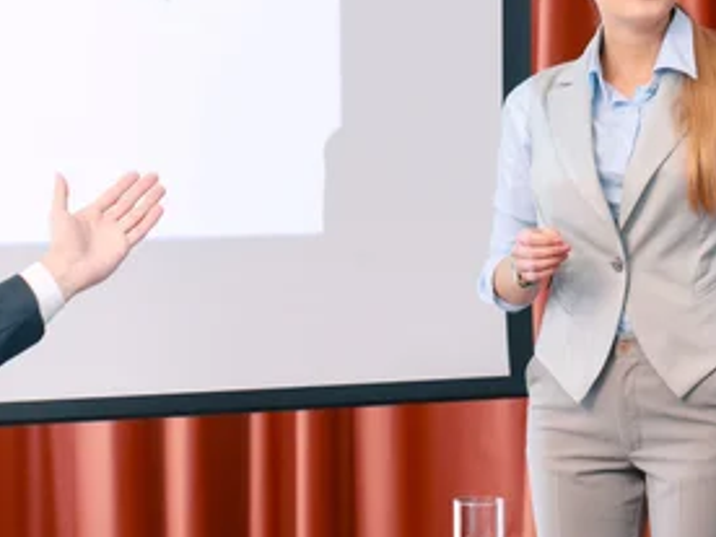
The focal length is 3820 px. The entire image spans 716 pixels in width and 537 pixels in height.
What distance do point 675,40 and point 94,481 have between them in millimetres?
2144

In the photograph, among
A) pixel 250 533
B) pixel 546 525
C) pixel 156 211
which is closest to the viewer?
pixel 156 211

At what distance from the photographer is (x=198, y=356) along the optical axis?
6203mm

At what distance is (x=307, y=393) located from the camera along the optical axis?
633cm

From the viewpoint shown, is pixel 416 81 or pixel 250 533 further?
pixel 250 533

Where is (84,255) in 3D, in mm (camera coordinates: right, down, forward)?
(-348, -16, 4864)

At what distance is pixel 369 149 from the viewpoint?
6.40 meters

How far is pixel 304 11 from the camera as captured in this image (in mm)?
6311

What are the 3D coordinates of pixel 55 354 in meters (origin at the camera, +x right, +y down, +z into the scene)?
(-0.48, 0.14, 6.05)

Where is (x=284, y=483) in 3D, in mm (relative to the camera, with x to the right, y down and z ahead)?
(-150, 437, 7769)

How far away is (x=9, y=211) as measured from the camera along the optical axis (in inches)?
235

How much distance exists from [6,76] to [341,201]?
679mm

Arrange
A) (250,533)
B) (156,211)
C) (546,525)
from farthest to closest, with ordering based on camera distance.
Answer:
(250,533) → (546,525) → (156,211)

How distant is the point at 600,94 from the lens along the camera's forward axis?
5895 mm

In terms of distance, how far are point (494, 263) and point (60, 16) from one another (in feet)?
2.59

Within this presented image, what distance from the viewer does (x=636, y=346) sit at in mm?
5720

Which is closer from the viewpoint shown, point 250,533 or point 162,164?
point 162,164

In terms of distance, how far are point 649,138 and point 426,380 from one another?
89 cm

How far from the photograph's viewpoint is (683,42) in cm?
579

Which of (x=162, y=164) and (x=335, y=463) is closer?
(x=162, y=164)

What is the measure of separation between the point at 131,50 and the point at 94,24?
8cm

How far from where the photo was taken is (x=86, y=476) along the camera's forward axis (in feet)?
24.7

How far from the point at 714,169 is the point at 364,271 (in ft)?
3.01
